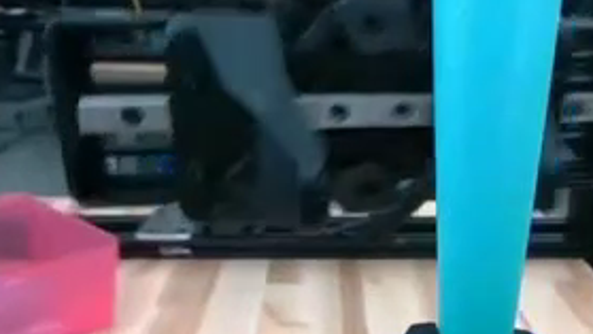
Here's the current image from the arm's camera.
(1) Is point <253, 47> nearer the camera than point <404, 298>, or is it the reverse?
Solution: Point <253, 47>
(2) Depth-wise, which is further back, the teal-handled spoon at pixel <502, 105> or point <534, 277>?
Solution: Point <534, 277>
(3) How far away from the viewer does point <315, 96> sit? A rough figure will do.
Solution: 21 cm
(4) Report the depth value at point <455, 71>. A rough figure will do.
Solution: 7 cm
